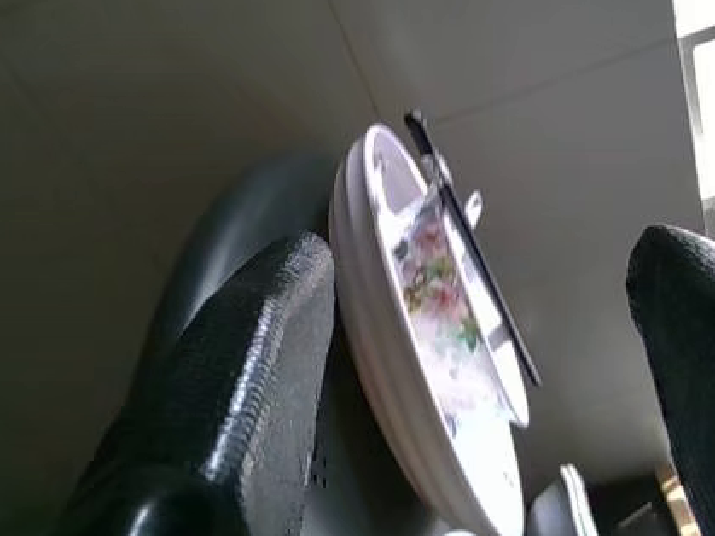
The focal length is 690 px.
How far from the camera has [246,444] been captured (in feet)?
0.206

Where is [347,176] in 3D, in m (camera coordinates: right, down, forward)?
(-0.004, -0.044, 0.332)

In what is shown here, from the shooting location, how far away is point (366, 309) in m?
0.300

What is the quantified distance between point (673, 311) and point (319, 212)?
28.3 centimetres

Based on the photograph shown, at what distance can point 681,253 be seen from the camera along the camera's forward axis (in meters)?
0.086

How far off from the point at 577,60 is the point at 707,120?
24.4 cm

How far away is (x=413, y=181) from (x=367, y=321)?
6.31 inches

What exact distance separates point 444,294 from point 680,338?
9.62 inches

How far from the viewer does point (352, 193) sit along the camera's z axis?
1.047ft

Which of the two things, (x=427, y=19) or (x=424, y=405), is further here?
(x=427, y=19)

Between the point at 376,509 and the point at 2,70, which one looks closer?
the point at 376,509

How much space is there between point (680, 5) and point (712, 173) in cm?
21.6

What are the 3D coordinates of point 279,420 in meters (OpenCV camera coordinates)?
(-0.008, 0.015, 0.072)

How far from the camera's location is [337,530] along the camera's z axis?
0.255 meters

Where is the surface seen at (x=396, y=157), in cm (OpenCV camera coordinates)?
(2.5, -6.8, 42.6)

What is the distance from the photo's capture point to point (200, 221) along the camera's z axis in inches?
11.01

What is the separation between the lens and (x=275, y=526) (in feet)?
0.231

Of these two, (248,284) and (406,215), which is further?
(406,215)

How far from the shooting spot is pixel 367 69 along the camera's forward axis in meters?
0.539

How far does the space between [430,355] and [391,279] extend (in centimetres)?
6.3

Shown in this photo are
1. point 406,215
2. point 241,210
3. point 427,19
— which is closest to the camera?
point 241,210

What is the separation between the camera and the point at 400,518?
1.071 ft

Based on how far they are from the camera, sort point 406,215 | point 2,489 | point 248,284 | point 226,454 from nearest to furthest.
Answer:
point 226,454, point 248,284, point 406,215, point 2,489
